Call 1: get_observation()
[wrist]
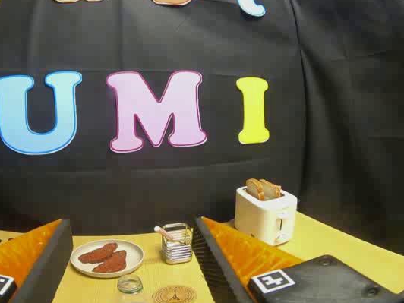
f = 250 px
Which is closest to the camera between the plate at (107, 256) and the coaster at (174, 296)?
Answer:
The coaster
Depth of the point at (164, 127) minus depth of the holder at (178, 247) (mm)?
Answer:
About 233 mm
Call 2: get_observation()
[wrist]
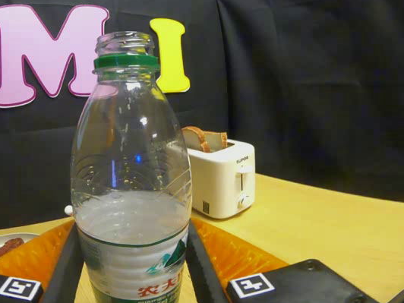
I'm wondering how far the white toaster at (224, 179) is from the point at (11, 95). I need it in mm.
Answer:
About 497 mm
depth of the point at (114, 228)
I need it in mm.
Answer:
About 97 mm
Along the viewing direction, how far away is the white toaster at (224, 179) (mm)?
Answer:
About 473 mm
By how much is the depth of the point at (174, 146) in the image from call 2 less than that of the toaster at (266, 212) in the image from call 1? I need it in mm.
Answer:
512 mm
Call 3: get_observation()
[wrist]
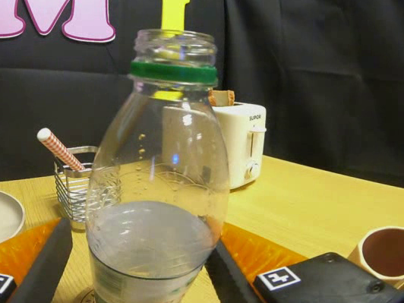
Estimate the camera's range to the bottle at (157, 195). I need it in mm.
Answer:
About 86 mm
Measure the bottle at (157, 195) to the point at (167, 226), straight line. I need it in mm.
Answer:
About 16 mm
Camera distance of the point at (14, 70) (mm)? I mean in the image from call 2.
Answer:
About 403 mm
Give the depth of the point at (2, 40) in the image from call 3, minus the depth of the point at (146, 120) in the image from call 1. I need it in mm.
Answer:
-472 mm
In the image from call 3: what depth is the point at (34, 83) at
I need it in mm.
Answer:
About 385 mm
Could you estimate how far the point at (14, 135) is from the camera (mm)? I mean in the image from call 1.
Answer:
About 603 mm
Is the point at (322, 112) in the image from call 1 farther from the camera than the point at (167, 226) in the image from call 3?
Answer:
Yes
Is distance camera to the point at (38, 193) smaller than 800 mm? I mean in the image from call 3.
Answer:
Yes
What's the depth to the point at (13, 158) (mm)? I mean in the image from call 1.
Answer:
About 615 mm
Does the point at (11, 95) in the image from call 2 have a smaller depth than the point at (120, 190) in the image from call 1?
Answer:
Yes
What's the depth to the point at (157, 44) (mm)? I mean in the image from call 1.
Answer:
About 782 mm
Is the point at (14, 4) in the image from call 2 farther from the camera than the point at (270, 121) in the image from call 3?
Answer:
No
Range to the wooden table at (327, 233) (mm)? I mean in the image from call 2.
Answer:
About 421 mm
